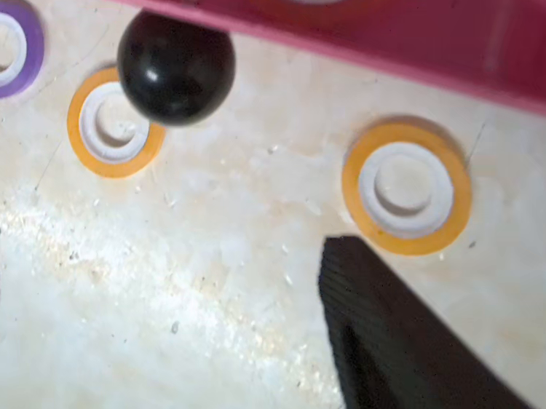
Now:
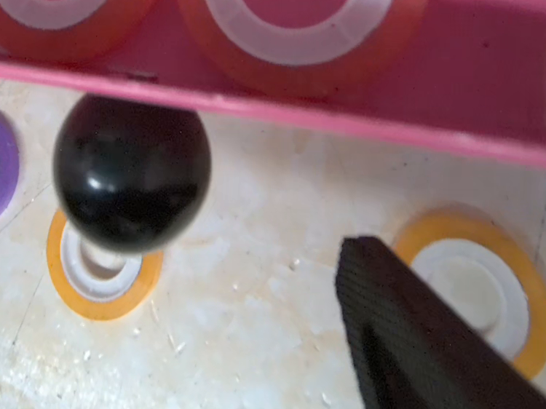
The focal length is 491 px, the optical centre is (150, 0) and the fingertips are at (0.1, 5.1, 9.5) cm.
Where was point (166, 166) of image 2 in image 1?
[203, 73]
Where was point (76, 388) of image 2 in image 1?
[87, 225]
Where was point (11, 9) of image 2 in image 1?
out of view
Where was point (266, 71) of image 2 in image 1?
[283, 5]
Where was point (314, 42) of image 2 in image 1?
out of view
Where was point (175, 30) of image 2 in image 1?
out of view
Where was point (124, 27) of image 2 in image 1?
out of view
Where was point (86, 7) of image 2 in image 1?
out of view
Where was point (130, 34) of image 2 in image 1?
out of view
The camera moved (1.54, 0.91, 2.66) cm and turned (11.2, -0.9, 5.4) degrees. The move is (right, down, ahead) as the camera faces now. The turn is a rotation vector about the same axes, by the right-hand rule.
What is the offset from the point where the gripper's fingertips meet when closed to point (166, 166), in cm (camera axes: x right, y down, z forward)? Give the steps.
Same point in image 1: (203, 73)
Lens distortion: small
With the camera's turn undone = (203, 73) rotated by (-11.2, 0.9, -5.4) degrees = (225, 169)
Parallax in x = 225 - 166 = 59 px
Pixels from centre = 225 - 150 = 75 px
Depth = (focal length * move right - pixels from centre * move ahead) / parallax = (491 * 1.54 - 75 * 2.66) / 59 = (756.14 - 199.5) / 59 = 556.64 / 59 = 9.4 cm
Right of the camera ≈ 0.3 cm
Down from the camera ≈ 3.0 cm
Offset = (right, down, depth) - fingertips = (0.3, 3.0, 9.4) - (0.1, 5.1, 9.5) = (0.2, -2.1, -0.1) cm
Would closing now pinch that exact spot? no
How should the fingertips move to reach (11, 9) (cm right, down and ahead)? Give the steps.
Same point in image 1: out of view, so can't triangulate
Estimated depth ≈ 12.5 cm
Right of the camera = (x - centre x) * depth / focal length = (11 - 150) * 12.5 / 491 = -3.5 cm
Down from the camera = (y - centre y) * depth / focal length = (9 - 0) * 12.5 / 491 = 0.2 cm
Offset = (right, down, depth) - fingertips = (-3.5, 0.2, 12.5) - (0.1, 5.1, 9.5) = (-3.6, -4.9, 3.0) cm
Would closing now pinch that exact spot? no
